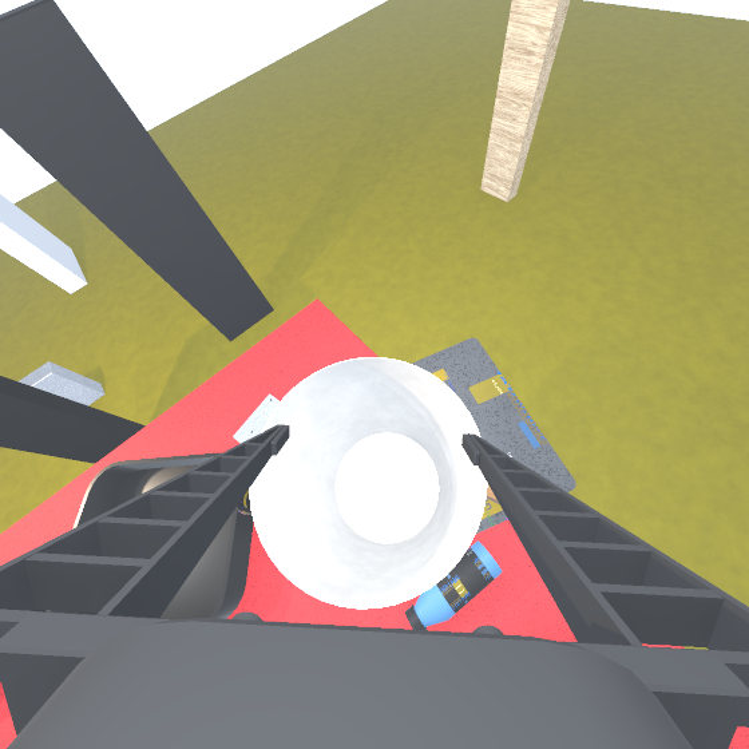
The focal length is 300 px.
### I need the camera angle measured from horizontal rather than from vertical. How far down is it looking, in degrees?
63°.

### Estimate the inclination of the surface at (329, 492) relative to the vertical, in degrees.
16°.

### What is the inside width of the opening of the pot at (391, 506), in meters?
0.243 metres.

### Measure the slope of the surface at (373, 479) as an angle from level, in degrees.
0°.

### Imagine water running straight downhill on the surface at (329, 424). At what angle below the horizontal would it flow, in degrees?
79°.

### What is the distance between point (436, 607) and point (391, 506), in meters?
0.140 metres.

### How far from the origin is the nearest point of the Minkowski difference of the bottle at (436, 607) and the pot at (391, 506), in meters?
0.047 metres.

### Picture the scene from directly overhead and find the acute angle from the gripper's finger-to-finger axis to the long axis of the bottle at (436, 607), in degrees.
38°.

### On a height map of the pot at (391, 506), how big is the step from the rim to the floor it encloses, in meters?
0.208 metres.

